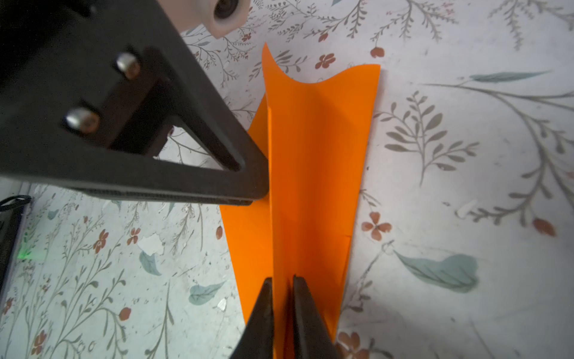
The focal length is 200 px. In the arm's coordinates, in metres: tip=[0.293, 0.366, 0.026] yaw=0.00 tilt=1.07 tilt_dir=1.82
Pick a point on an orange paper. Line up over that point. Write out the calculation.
Orange paper: at (341, 99)
Where the gripper would land: (283, 289)
Offset right in the image ≈ 0.043 m
Offset up in the image ≈ 0.103 m
Image right, in the arm's axes = (cos(yaw), sin(yaw)) = (cos(0.00), sin(0.00)) = (1.000, 0.000)
Image up, in the arm's axes = (-sin(yaw), cos(yaw)) = (0.000, 1.000)
Move = offset right · image right + offset up · image up = 0.043 · (1.000, 0.000) + 0.103 · (0.000, 1.000) = (0.043, 0.103) m
Target = tip + move = (0.293, 0.366) + (0.043, 0.103) = (0.336, 0.469) m
Distance to move = √(0.043² + 0.103²) = 0.112 m
Already lined up (within 0.02 m)? 0.112 ≥ 0.02, so no
